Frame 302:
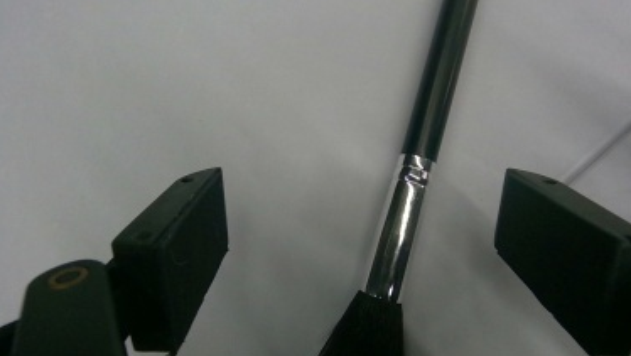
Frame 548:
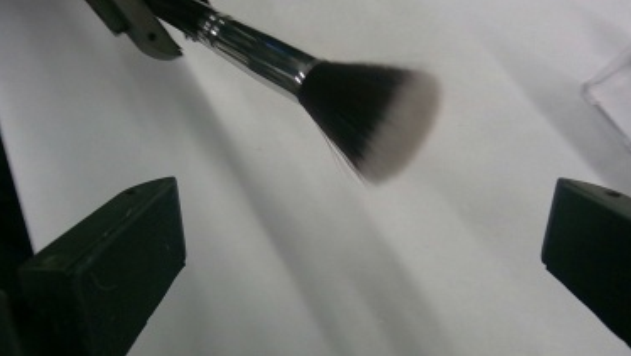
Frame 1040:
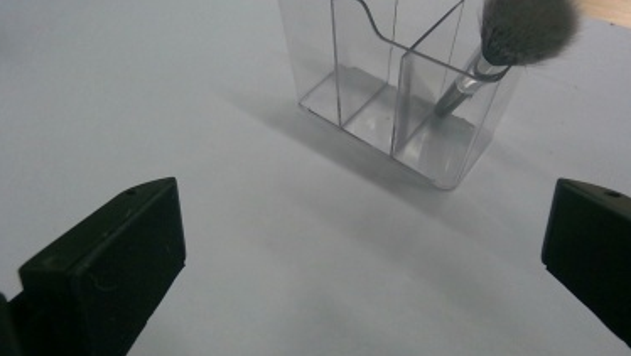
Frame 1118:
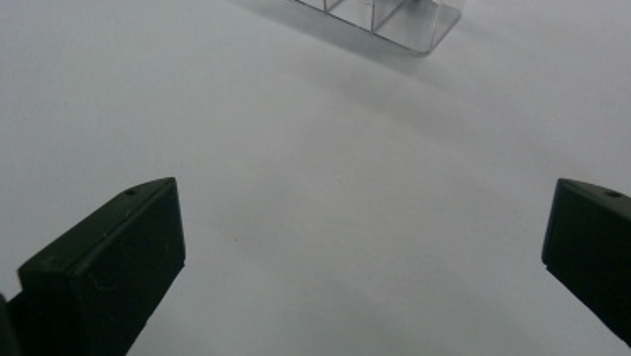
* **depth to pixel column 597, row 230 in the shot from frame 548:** 0.074 m
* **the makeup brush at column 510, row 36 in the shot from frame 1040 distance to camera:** 0.104 m
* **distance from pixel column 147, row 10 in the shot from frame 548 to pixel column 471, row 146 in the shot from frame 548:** 0.157 m
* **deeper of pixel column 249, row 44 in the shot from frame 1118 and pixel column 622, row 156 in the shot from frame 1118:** pixel column 249, row 44 in the shot from frame 1118
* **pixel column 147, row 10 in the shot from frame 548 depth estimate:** 0.130 m
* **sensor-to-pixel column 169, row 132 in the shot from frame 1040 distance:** 0.268 m
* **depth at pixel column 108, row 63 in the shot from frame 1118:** 0.267 m
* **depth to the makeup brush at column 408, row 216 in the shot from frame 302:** 0.122 m
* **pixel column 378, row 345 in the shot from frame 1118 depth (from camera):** 0.162 m
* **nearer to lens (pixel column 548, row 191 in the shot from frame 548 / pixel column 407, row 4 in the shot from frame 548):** pixel column 548, row 191 in the shot from frame 548
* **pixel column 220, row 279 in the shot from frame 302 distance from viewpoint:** 0.132 m
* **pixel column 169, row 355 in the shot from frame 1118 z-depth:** 0.167 m
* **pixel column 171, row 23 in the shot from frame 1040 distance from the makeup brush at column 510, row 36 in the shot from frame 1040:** 0.327 m
